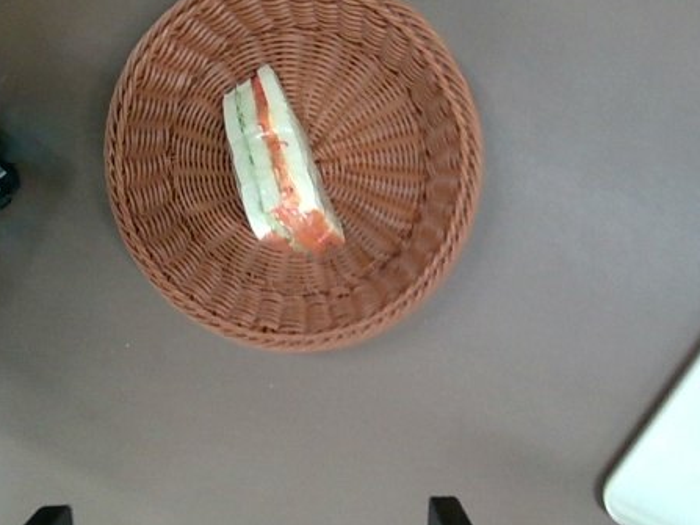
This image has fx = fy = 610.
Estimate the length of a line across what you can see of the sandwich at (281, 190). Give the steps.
Real span: about 14.6 cm
Endpoints: (239, 84), (307, 254)
Span in the image = sqrt((307 - 239)^2 + (254 - 84)^2) = 183 px
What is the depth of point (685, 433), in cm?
56.4
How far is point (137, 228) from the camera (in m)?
0.493
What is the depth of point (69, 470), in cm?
61.2
